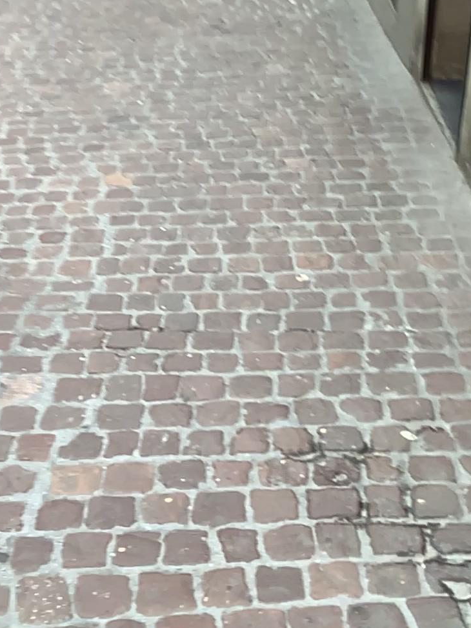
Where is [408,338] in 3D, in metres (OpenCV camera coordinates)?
(0.44, 0.06, 2.65)

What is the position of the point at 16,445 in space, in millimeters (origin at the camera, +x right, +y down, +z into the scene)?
(-486, 288, 2313)

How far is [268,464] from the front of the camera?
7.35 feet

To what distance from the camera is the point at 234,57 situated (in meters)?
4.79

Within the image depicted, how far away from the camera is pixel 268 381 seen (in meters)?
2.51

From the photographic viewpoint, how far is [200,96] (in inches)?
170

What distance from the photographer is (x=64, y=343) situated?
105 inches

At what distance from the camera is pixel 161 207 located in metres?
3.37

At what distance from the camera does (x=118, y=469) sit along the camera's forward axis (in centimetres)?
224

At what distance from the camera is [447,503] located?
6.94ft

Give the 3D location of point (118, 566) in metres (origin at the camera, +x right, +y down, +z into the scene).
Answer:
(-0.22, 0.47, 1.99)

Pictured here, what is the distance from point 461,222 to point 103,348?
123 cm

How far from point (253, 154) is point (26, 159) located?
2.78 feet

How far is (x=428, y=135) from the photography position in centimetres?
386

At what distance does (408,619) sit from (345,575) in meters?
0.14
